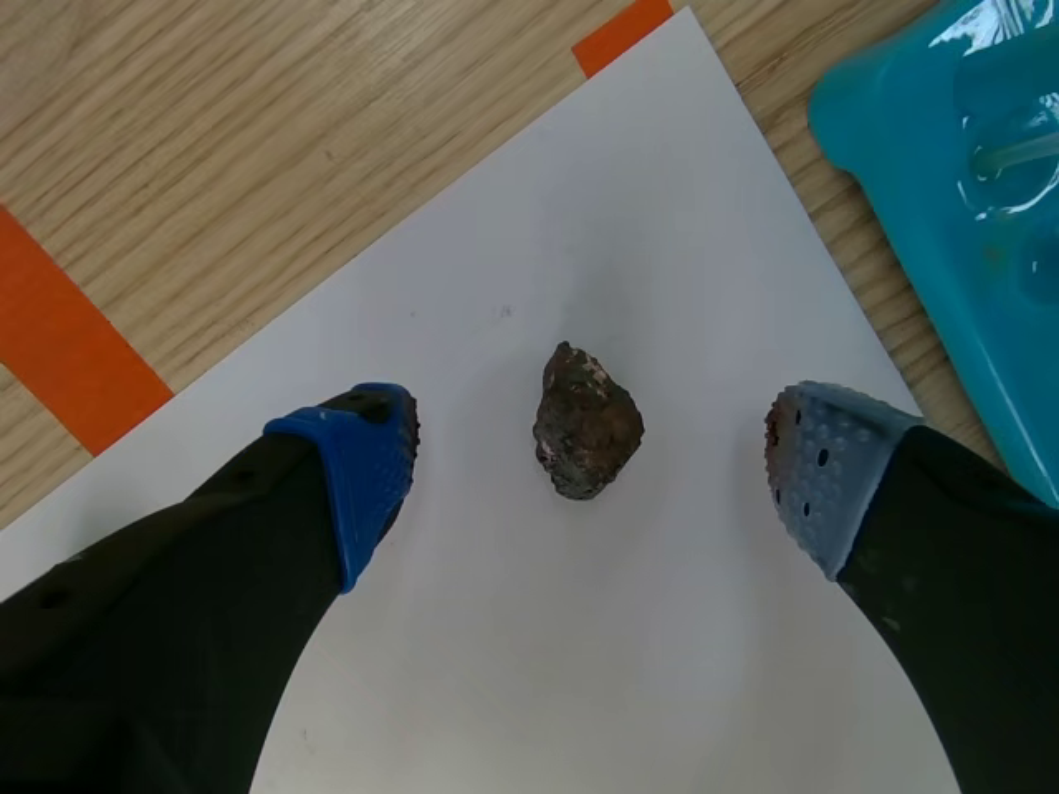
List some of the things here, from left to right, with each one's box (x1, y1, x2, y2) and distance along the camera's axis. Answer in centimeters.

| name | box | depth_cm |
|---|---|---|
| orange tape strip | [0, 207, 172, 455] | 11.8 |
| white paper sheet | [0, 12, 956, 794] | 14.3 |
| dark brown rock | [533, 342, 644, 500] | 11.1 |
| blue plastic tray | [809, 0, 1059, 505] | 11.0 |

